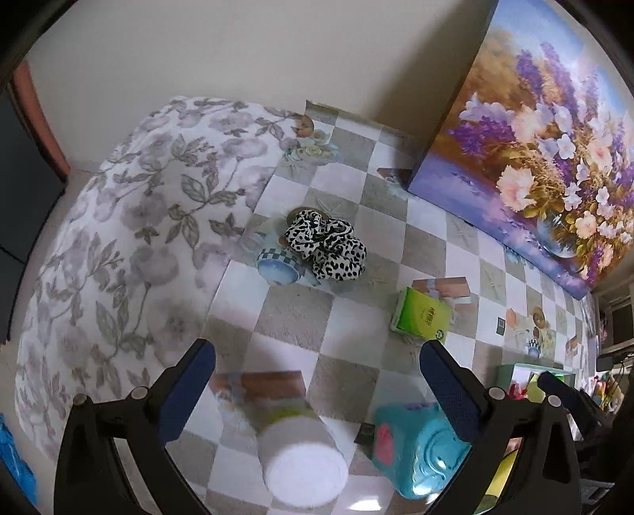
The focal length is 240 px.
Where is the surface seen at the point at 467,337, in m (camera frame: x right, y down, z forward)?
(0.195, 0.085, 0.262)

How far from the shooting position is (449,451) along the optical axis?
0.13 m

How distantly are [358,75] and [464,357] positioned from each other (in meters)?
0.43

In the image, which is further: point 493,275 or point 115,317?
point 493,275

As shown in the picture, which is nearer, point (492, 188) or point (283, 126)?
point (492, 188)

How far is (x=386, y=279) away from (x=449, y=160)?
0.18 metres

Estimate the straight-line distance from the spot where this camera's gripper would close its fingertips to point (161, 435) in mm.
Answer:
94

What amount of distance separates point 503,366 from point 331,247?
0.29 metres

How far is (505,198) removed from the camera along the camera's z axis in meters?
0.27

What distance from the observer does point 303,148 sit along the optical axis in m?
0.32

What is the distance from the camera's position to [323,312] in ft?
0.81

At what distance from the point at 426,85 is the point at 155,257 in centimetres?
44.2

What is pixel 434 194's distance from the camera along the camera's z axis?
1.014 ft

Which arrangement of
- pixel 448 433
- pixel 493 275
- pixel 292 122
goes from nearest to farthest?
pixel 448 433 < pixel 493 275 < pixel 292 122

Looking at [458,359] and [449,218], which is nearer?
[458,359]

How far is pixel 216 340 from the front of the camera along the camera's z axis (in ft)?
0.71

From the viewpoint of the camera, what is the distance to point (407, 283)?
27.2cm

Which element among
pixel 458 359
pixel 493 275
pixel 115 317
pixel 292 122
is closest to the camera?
pixel 115 317

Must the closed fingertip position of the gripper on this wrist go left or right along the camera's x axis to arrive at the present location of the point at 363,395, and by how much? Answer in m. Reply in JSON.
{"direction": "right", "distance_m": 0.048}

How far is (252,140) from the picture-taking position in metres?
0.31

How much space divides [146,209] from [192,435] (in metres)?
0.27

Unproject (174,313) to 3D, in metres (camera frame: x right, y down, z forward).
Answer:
(-0.145, 0.042, 0.218)

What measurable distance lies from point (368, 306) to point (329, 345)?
6.0 centimetres

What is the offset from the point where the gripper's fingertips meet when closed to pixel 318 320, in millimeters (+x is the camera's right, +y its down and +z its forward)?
(3, 14, 111)

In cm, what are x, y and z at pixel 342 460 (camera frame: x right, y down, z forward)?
(1.6, 11.2, 11.2)

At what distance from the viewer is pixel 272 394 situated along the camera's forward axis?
0.686ft

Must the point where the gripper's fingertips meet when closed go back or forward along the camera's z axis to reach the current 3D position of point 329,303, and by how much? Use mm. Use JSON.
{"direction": "forward", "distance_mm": 119}
